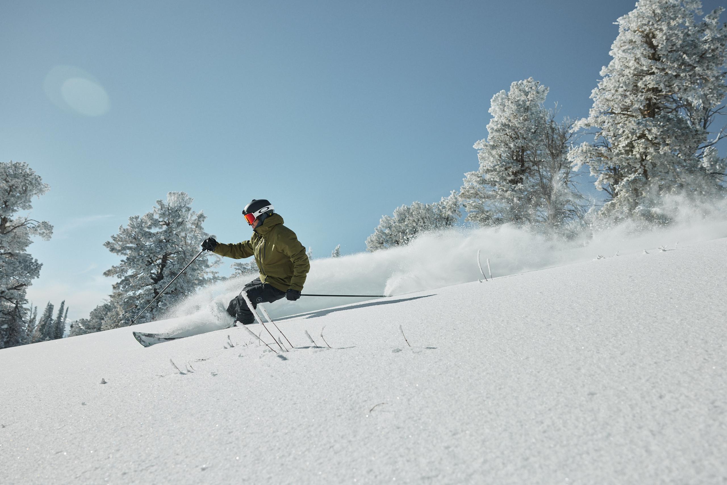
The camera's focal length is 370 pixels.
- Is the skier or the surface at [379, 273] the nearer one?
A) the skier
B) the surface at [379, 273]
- A
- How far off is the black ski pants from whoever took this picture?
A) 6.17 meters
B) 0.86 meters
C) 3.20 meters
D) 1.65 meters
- C
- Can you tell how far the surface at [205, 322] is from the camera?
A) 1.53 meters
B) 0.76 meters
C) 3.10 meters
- C
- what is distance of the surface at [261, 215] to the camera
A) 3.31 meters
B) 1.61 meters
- A
